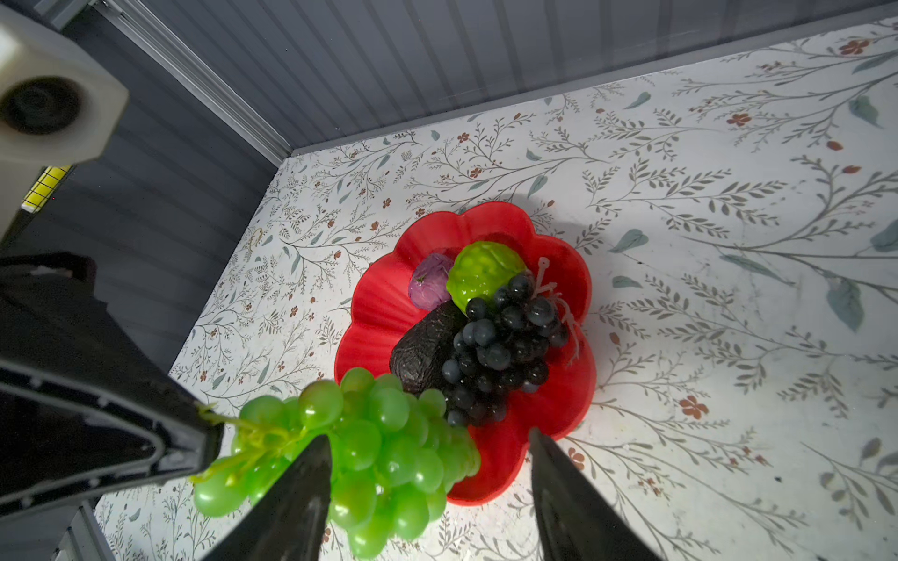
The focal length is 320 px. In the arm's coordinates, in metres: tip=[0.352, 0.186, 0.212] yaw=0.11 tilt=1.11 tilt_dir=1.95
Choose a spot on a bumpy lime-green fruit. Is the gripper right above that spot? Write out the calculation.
Bumpy lime-green fruit: pixel (481, 272)
Going straight down, the gripper lands at: (550, 475)
Offset right in the picture ≈ -0.015 m
Offset up in the picture ≈ 0.135 m
Picture right, in the arm's axes = (cos(yaw), sin(yaw)) = (cos(0.11), sin(0.11)) = (0.994, 0.110)
Picture up, in the arm's axes = (-sin(yaw), cos(yaw)) = (-0.110, 0.994)
Move = offset right × picture right + offset up × picture up = -0.015 × (0.994, 0.110) + 0.135 × (-0.110, 0.994) = (-0.030, 0.133) m
Goal = tip + move = (0.352, 0.186) + (-0.030, 0.133) = (0.322, 0.319) m
Length of the move = √((-0.030)² + 0.133²) = 0.136 m
Lined up (within 0.02 m)? 0.136 ≥ 0.02, so no
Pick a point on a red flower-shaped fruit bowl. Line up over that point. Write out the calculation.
Red flower-shaped fruit bowl: pixel (373, 311)
Going straight down, the gripper lands at: (550, 475)
Offset right in the picture ≈ -0.159 m
Offset up in the picture ≈ 0.154 m
Picture right, in the arm's axes = (cos(yaw), sin(yaw)) = (cos(0.11), sin(0.11)) = (0.994, 0.110)
Picture up, in the arm's axes = (-sin(yaw), cos(yaw)) = (-0.110, 0.994)
Move = offset right × picture right + offset up × picture up = -0.159 × (0.994, 0.110) + 0.154 × (-0.110, 0.994) = (-0.175, 0.136) m
Goal = tip + move = (0.352, 0.186) + (-0.175, 0.136) = (0.177, 0.322) m
Length of the move = √((-0.175)² + 0.136²) = 0.222 m
Lined up before the move (within 0.02 m)? 0.222 ≥ 0.02, so no
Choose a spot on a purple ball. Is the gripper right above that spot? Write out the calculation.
Purple ball: pixel (430, 288)
Going straight down, the gripper lands at: (550, 475)
Offset right in the picture ≈ -0.075 m
Offset up in the picture ≈ 0.149 m
Picture right, in the arm's axes = (cos(yaw), sin(yaw)) = (cos(0.11), sin(0.11)) = (0.994, 0.110)
Picture up, in the arm's axes = (-sin(yaw), cos(yaw)) = (-0.110, 0.994)
Move = offset right × picture right + offset up × picture up = -0.075 × (0.994, 0.110) + 0.149 × (-0.110, 0.994) = (-0.091, 0.140) m
Goal = tip + move = (0.352, 0.186) + (-0.091, 0.140) = (0.261, 0.326) m
Length of the move = √((-0.091)² + 0.140²) = 0.167 m
Lined up (within 0.02 m)? 0.167 ≥ 0.02, so no
